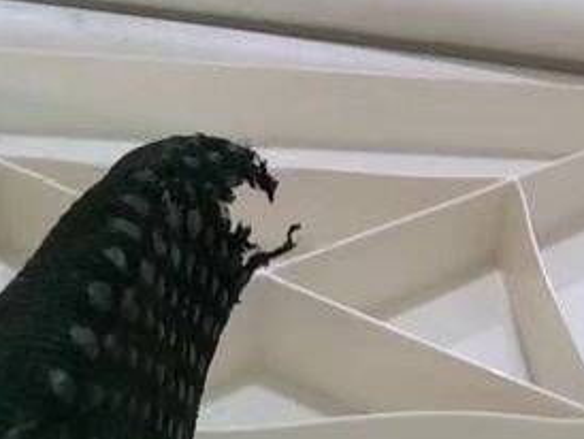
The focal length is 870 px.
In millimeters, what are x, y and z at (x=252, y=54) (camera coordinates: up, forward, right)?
(67, 351, -15)

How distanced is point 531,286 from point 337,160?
108 millimetres

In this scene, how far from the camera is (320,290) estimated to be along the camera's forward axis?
0.247 meters

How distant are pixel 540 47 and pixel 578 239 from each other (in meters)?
0.099

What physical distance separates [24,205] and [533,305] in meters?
0.151

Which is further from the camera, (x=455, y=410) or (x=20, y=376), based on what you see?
(x=455, y=410)

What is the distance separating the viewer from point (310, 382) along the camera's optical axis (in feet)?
0.768

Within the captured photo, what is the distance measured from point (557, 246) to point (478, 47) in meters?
0.108

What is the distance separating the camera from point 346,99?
1.116 ft

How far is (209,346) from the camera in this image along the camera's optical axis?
0.302ft

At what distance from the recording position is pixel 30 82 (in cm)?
33.6

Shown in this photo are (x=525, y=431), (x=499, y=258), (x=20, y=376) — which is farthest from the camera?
(x=499, y=258)

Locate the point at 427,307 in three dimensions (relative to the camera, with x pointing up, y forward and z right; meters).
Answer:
(-0.027, 0.262, 0.041)

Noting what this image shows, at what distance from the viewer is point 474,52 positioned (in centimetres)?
36.3

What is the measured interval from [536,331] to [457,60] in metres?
0.159

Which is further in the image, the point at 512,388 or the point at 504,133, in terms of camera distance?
the point at 504,133

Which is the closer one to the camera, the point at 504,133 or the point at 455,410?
the point at 455,410

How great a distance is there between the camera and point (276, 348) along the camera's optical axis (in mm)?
234

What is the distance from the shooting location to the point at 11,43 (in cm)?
34.0

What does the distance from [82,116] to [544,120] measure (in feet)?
0.590

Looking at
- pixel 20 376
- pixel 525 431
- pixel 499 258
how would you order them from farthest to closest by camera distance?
1. pixel 499 258
2. pixel 525 431
3. pixel 20 376

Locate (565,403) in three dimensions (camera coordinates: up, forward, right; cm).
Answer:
(-4.3, 19.7, 6.4)

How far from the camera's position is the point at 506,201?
281 millimetres
